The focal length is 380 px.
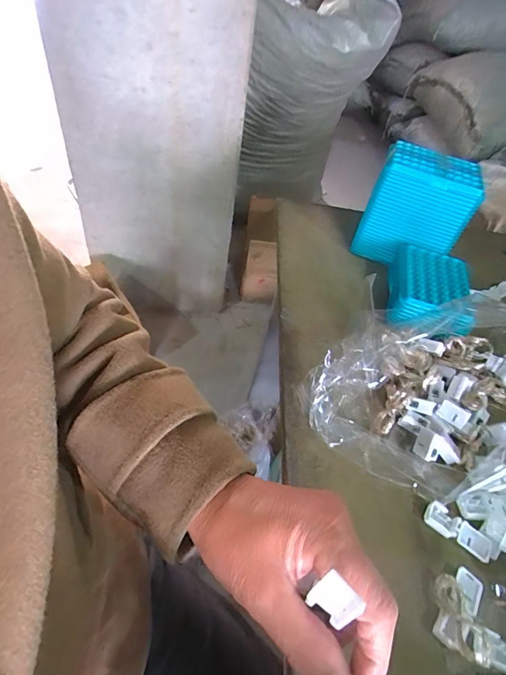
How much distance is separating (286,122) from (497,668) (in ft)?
4.298

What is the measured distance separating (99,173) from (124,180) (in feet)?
0.204

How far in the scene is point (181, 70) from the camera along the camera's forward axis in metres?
0.763

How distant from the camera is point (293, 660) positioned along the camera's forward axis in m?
0.175

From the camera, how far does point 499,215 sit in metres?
1.310

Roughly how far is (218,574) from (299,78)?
3.731 ft

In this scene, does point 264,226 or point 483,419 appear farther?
point 264,226

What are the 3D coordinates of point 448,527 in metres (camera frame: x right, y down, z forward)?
(0.167, 0.162, 0.321)

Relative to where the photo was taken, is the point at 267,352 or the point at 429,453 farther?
the point at 267,352

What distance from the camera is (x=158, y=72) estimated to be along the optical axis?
770 millimetres

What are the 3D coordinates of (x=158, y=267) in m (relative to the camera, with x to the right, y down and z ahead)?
(-0.294, -0.217, 1.173)

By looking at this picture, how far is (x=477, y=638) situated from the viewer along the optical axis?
263 millimetres

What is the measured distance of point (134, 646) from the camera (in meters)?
0.312

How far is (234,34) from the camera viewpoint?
68.7 cm

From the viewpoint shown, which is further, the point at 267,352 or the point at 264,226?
the point at 264,226

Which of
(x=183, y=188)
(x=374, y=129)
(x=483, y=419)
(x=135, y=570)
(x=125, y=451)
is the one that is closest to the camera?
(x=125, y=451)

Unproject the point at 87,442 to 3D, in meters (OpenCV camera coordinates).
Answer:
(-0.108, 0.068, 0.245)

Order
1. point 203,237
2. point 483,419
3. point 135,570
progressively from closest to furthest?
point 135,570
point 483,419
point 203,237

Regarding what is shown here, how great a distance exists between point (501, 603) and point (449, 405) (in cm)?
16.0

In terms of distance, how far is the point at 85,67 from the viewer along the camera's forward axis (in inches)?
30.42

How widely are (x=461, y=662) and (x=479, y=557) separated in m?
0.076

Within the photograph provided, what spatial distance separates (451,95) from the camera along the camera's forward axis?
1619 millimetres

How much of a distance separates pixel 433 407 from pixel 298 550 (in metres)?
0.243
